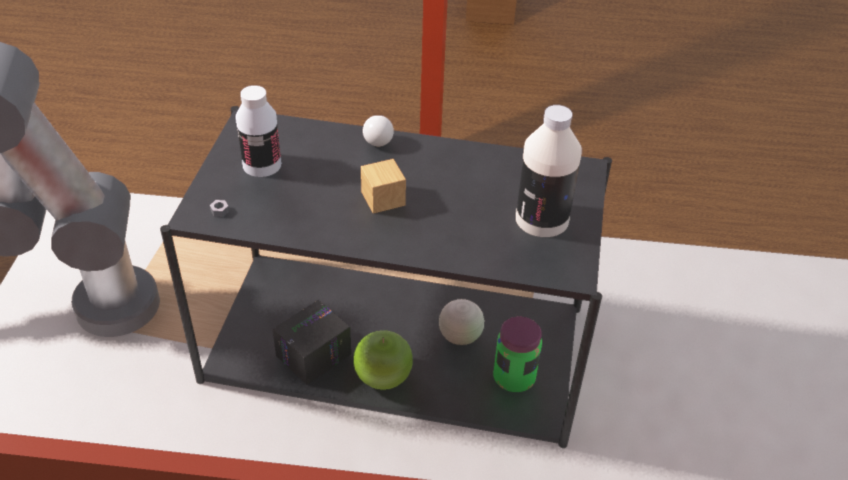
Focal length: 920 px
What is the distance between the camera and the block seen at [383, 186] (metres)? 1.12 metres
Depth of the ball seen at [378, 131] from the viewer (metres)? 1.21 metres
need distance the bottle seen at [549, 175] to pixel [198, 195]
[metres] 0.44 metres
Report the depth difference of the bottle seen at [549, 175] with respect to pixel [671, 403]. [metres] -0.26 metres
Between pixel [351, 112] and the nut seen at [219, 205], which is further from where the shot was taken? pixel [351, 112]
